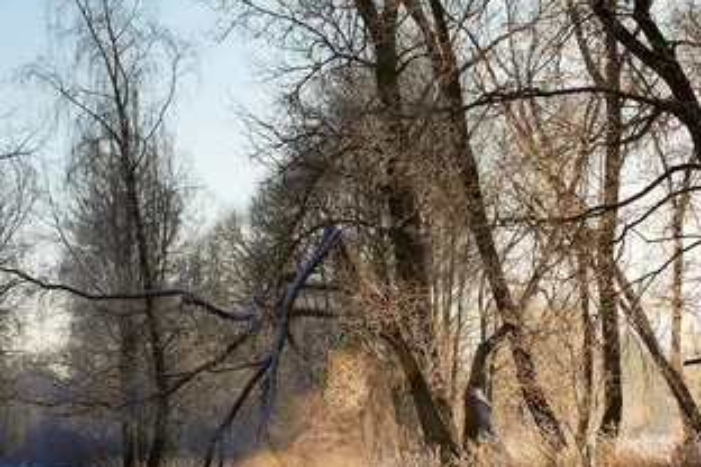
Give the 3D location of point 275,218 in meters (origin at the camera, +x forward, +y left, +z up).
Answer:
(17.24, 1.31, 0.25)

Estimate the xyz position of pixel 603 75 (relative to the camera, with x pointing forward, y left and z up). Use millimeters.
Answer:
(7733, -1966, 1231)

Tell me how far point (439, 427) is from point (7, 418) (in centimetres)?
5162

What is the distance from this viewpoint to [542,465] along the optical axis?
991 centimetres

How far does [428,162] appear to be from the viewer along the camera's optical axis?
25.0 feet

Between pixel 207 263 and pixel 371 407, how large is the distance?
15.9m

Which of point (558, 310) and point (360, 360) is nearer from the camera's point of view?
point (558, 310)

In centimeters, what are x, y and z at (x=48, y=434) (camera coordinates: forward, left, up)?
(5089, 1552, -1033)

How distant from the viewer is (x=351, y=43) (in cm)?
1503

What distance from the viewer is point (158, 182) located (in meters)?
27.9

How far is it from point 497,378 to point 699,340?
6976mm

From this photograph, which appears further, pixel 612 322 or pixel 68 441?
pixel 68 441

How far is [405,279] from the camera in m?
14.9

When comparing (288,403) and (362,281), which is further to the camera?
(288,403)

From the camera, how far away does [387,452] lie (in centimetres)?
1610

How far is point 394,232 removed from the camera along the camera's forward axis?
14525 mm

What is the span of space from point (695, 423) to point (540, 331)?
3.93 m

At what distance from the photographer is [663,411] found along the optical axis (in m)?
13.6

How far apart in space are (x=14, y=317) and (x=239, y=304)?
16209mm

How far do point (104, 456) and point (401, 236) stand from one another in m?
33.8

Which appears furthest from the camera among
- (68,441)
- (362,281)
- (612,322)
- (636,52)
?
(68,441)

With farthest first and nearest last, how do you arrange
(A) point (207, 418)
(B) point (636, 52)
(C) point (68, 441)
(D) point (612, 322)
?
(C) point (68, 441), (A) point (207, 418), (D) point (612, 322), (B) point (636, 52)

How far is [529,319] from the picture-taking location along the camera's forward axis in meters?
9.37
